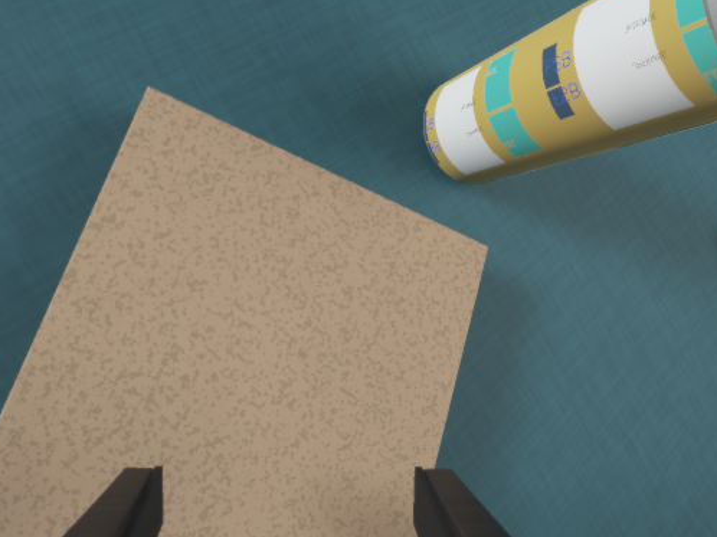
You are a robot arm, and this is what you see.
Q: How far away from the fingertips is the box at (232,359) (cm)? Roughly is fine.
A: 6 centimeters.
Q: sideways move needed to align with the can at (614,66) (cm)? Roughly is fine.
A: Right: 10 centimeters.
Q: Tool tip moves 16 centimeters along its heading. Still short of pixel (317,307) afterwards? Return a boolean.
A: False
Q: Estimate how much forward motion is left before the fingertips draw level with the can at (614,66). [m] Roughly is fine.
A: 0.04 meters.
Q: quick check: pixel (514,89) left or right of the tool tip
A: Right.
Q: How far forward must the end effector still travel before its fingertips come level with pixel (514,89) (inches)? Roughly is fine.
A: 3 inches.
